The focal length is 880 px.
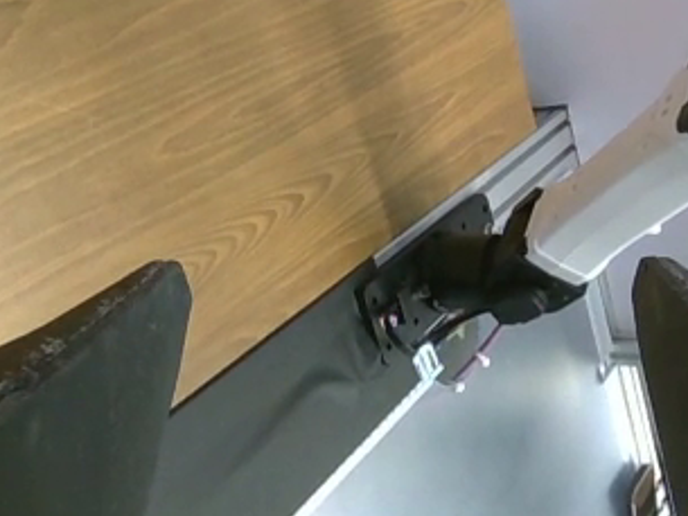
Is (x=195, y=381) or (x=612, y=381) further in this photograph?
(x=612, y=381)

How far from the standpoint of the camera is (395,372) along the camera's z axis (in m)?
0.724

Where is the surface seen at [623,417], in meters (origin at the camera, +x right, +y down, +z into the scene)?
(0.340, 0.194, 1.067)

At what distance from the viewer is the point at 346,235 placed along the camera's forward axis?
26.99 inches

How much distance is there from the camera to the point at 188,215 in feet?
1.869

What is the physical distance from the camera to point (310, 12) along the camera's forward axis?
2.151 ft

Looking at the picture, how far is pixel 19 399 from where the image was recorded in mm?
93

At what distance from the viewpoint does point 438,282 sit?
72.0cm

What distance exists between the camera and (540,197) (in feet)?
2.167

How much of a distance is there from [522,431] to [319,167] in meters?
0.375

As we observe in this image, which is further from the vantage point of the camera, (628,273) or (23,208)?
(628,273)

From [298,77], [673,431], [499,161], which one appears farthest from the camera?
[499,161]

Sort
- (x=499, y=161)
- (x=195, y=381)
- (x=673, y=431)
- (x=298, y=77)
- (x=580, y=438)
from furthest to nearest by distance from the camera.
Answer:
(x=580, y=438), (x=499, y=161), (x=298, y=77), (x=195, y=381), (x=673, y=431)

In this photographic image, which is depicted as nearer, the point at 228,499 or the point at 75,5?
the point at 75,5

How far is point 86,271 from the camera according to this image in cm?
51.5

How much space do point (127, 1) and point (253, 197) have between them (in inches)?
6.11

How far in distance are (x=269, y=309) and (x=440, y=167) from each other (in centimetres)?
24.2

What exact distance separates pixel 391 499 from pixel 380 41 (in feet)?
1.213

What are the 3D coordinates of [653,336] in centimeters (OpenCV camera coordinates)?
(4.8, 1.2, 13.4)

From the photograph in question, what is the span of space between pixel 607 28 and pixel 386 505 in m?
0.528

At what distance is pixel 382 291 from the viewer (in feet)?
2.302

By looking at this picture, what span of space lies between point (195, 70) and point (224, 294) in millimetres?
147

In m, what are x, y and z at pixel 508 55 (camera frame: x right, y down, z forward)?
(0.170, -0.209, 0.883)
